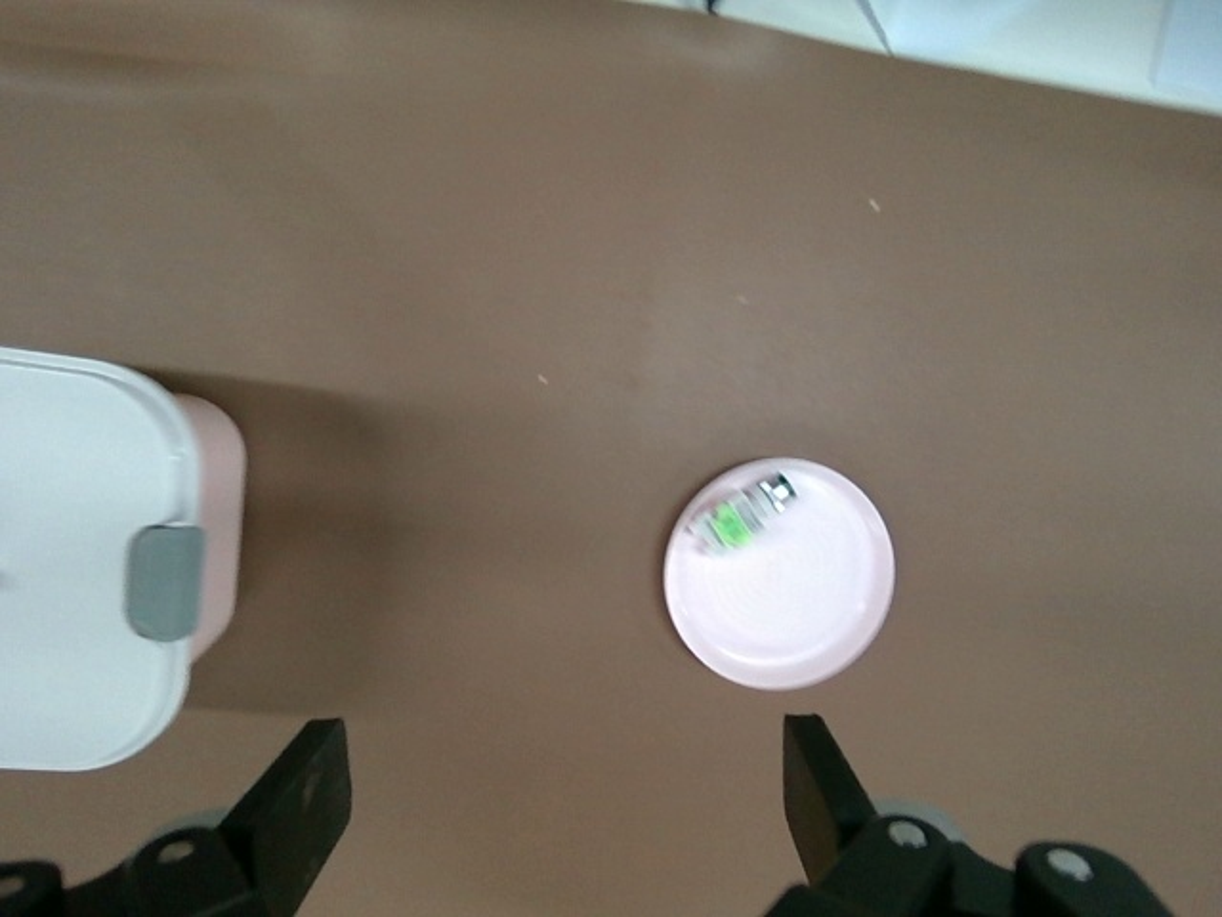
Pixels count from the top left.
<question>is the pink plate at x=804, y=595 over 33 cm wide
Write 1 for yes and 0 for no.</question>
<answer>0</answer>
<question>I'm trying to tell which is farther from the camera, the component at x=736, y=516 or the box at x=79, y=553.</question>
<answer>The component.</answer>
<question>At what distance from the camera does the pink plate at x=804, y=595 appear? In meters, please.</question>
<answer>Roughly 0.604 m.</answer>
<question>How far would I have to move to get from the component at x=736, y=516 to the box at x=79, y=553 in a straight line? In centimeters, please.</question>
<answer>Roughly 42.3 cm.</answer>
